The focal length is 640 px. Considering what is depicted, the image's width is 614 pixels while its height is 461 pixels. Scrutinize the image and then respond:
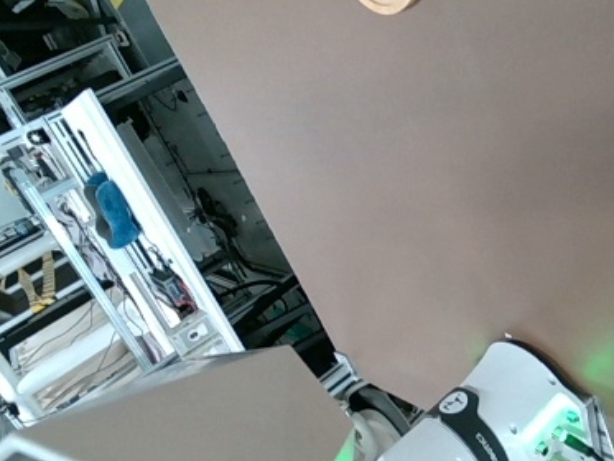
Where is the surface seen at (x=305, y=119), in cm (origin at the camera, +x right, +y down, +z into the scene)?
(0.0, -16.7, 98.9)

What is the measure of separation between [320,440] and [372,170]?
75.5cm

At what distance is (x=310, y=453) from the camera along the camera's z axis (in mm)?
150

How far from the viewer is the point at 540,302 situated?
28.29 inches

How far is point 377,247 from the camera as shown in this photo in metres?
1.017

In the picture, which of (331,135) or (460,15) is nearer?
(460,15)

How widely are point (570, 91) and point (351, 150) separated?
417 mm

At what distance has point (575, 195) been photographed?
0.588 metres

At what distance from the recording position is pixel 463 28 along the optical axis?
1.998 ft

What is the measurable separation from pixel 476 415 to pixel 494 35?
0.449m

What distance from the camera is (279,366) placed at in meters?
0.191

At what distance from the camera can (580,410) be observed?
0.734 metres

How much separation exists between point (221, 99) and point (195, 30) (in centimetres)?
13.3

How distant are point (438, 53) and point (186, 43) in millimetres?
701

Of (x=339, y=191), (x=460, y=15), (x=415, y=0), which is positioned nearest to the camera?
(x=460, y=15)

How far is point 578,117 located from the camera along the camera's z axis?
0.539 m

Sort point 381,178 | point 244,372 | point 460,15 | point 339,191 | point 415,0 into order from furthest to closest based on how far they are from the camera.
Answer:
point 339,191, point 381,178, point 415,0, point 460,15, point 244,372

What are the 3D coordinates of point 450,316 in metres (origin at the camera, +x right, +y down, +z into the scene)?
(0.214, 0.129, 0.930)

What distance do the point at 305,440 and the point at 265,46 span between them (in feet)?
2.895

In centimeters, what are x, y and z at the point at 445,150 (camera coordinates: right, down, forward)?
(16.0, -9.1, 73.0)

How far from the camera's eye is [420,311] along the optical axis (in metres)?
1.002

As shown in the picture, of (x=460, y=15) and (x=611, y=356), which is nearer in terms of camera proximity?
(x=460, y=15)

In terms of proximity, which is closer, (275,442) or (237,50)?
(275,442)
